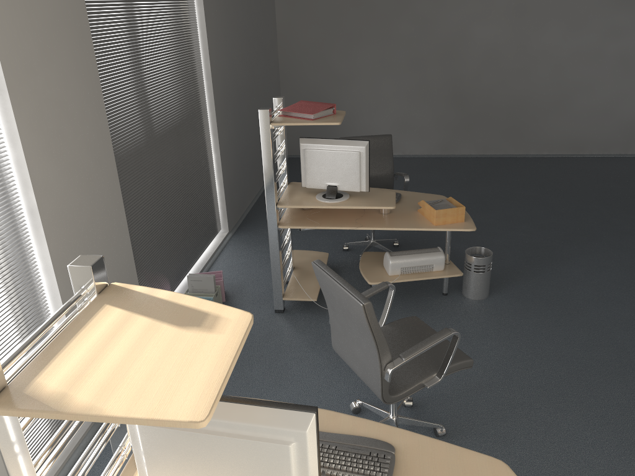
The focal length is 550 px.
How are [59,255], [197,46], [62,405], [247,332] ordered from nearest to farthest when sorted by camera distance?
[62,405]
[247,332]
[59,255]
[197,46]

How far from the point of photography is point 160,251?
13.8 ft

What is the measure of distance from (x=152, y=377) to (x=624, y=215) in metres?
5.86

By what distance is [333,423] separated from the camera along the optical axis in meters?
2.10

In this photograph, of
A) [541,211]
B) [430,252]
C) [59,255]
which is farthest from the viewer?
[541,211]

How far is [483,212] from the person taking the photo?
6.04 metres

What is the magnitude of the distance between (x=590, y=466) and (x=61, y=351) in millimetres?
2627

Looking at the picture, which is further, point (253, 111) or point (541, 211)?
point (253, 111)

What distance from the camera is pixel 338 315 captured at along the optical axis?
2.73 m

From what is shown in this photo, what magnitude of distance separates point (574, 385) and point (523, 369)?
306 millimetres

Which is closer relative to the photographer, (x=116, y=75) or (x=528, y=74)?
(x=116, y=75)

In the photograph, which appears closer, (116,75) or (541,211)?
(116,75)

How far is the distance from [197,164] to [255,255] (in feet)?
3.30

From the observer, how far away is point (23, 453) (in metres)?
1.26

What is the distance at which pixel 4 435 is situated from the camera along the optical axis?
47.1 inches

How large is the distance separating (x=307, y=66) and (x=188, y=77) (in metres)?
3.55

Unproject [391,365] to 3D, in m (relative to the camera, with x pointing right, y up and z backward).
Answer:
(0.33, -0.57, -2.47)

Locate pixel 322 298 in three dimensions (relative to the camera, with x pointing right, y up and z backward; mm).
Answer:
(38, -489, -4450)

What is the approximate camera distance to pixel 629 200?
622 centimetres

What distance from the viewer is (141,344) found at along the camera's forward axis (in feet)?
4.33

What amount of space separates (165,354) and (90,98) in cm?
226

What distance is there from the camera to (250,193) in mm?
6539

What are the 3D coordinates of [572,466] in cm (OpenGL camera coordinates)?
(129, -116, -279)
